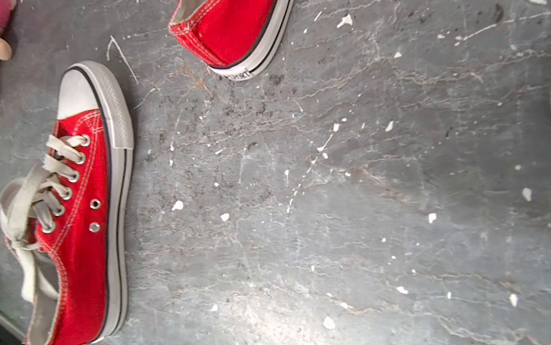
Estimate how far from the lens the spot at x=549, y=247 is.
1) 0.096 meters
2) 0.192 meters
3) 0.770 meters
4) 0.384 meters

2

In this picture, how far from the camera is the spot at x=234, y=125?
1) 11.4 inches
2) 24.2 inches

1

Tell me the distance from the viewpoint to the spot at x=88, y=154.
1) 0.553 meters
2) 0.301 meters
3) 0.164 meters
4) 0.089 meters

2

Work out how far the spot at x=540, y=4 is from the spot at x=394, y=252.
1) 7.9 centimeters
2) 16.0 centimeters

2

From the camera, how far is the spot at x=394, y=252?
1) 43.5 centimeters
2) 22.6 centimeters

2

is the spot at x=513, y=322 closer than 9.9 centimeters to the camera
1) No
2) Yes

1

